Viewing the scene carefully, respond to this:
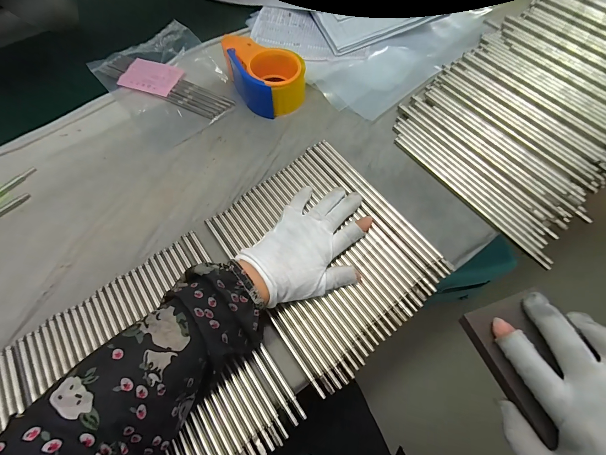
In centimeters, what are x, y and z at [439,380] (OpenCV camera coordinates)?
(47.0, 52.3, 95.2)

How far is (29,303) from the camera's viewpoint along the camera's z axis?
1.034 ft

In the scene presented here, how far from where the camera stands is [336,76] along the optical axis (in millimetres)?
447

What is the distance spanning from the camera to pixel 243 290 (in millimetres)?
244

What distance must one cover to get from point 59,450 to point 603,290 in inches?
76.78

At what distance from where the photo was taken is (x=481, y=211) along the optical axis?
0.346 metres

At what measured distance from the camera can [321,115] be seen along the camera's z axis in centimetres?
42.5

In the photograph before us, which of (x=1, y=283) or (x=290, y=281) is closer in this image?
(x=290, y=281)

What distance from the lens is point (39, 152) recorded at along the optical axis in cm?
41.3

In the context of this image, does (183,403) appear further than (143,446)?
Yes

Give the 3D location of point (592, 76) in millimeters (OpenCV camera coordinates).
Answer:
(407, -212, 389)

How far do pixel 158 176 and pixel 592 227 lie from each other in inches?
74.89

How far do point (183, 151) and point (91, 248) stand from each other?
175mm

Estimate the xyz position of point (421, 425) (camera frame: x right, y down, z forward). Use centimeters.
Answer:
(40.2, 66.7, 93.6)

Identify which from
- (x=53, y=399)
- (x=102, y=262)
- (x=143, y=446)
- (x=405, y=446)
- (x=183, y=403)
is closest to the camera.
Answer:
(x=53, y=399)

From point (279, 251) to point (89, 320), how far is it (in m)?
0.232

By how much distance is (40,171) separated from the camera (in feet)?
1.314

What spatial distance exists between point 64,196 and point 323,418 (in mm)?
509

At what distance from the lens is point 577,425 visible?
17.0cm

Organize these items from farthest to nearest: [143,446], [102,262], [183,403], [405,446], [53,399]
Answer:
[405,446]
[102,262]
[183,403]
[143,446]
[53,399]

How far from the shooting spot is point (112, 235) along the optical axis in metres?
0.352

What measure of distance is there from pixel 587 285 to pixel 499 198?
156.0 cm
